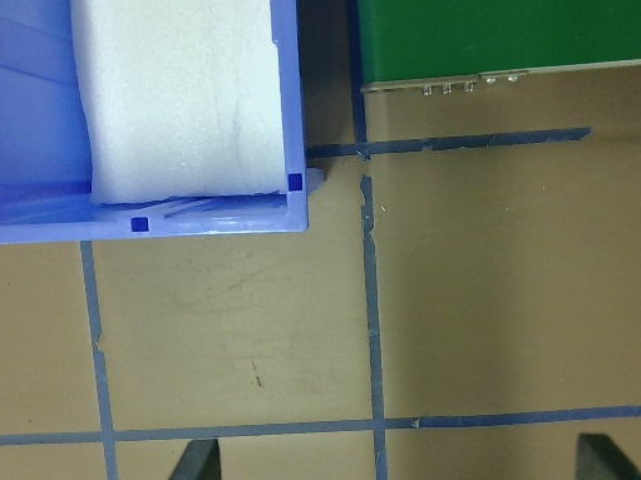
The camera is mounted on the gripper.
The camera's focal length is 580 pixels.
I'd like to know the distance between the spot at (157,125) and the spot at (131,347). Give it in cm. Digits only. 19.5
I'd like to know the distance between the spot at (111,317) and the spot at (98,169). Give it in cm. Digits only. 13.2
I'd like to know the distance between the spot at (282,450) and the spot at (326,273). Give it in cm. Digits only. 16.4
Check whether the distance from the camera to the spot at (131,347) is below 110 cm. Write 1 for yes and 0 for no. 1
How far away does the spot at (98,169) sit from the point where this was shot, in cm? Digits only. 46.2
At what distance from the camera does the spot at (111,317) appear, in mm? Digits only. 512
